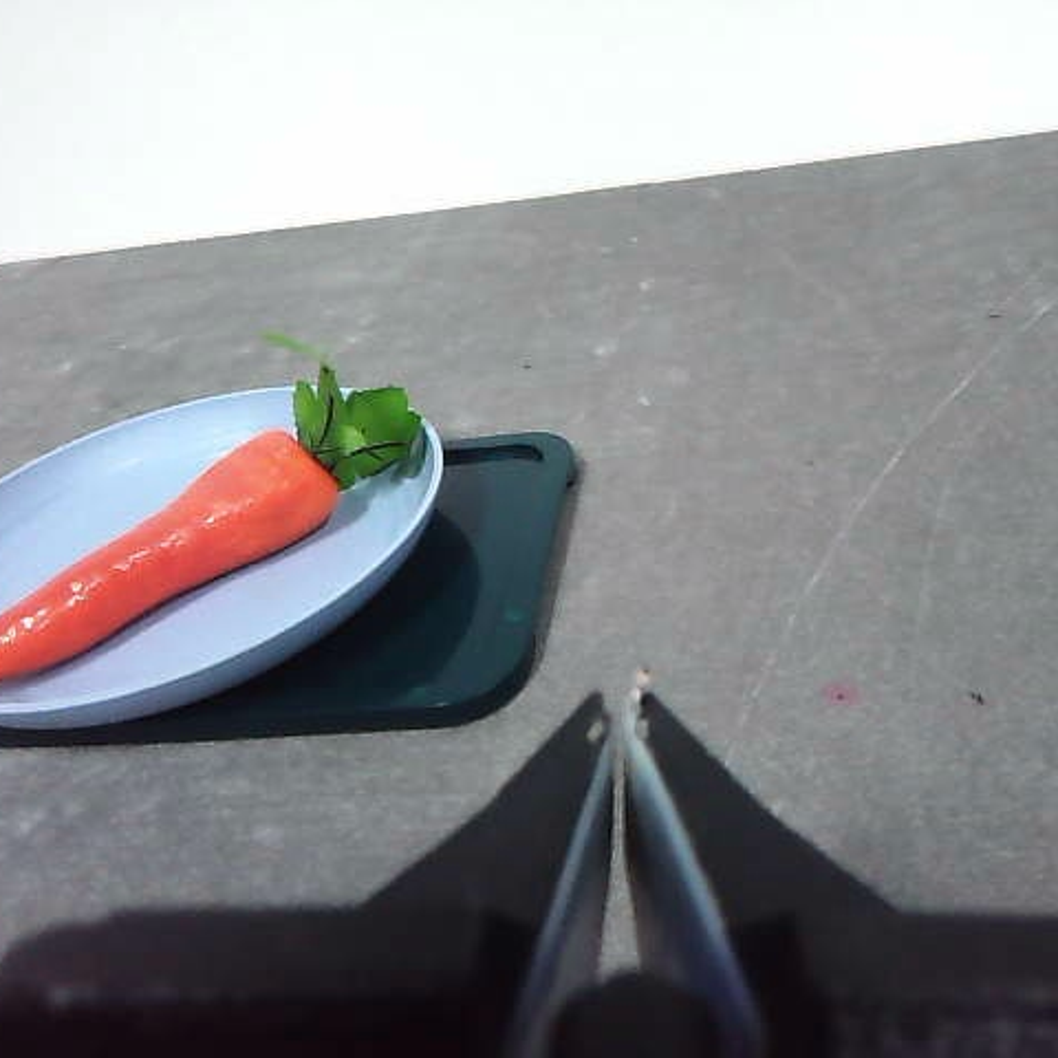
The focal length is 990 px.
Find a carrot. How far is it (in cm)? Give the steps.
Pixel: (272, 490)
Opposite edges: (19, 675), (395, 388)
Apparent size = √((395 - 19)² + (675 - 388)²) = 473 px
Real size ≈ 15.9 cm
Distance = focal length × real size / apparent size = 990 × 15.9 / 473 = 33.3 cm
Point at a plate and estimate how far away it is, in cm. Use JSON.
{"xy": [95, 486], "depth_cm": 41.0}
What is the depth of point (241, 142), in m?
0.714
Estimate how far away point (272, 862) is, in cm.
26.6
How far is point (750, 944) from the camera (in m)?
0.068
